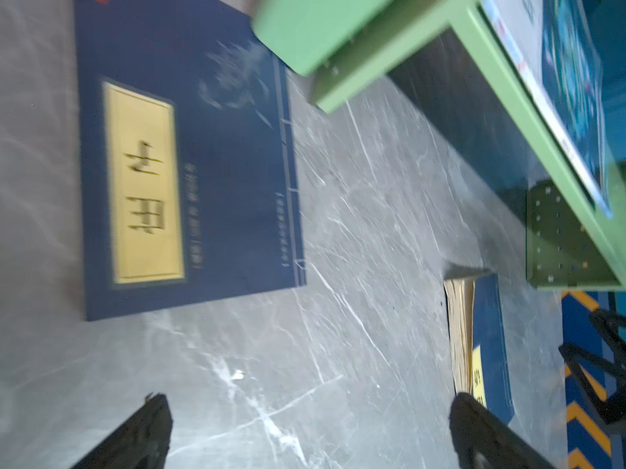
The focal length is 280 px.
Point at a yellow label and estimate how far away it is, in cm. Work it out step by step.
Location: (140, 122)
Opposite edges: (137, 93), (149, 281)
Size in the image = sqrt((149 - 137)**2 + (281 - 93)**2) = 188 px
Actual size ~ 9.2 cm
Depth = focal length * actual size / size in the image = 280 * 9.2 / 188 = 13.7 cm
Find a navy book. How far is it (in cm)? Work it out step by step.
Location: (191, 204)
Opposite edges: (81, 160), (293, 147)
Size in the image = sqrt((293 - 81)**2 + (160 - 147)**2) = 212 px
Actual size ~ 12.8 cm
Depth = focal length * actual size / size in the image = 280 * 12.8 / 212 = 16.9 cm
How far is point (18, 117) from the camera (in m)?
0.134
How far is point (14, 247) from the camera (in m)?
0.129
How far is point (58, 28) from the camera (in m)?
0.147
